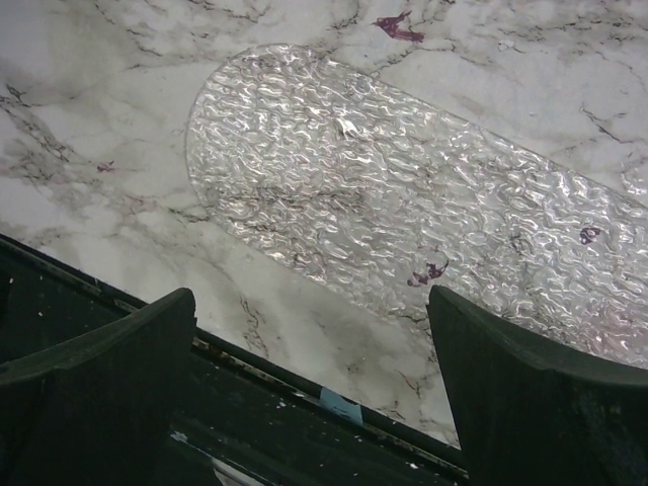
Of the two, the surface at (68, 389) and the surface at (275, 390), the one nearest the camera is the surface at (68, 389).
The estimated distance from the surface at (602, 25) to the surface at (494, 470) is 21 centimeters.
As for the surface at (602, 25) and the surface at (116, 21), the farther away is the surface at (116, 21).
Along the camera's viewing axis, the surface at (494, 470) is 9 centimeters out.
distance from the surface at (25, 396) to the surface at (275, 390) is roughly 20 centimeters
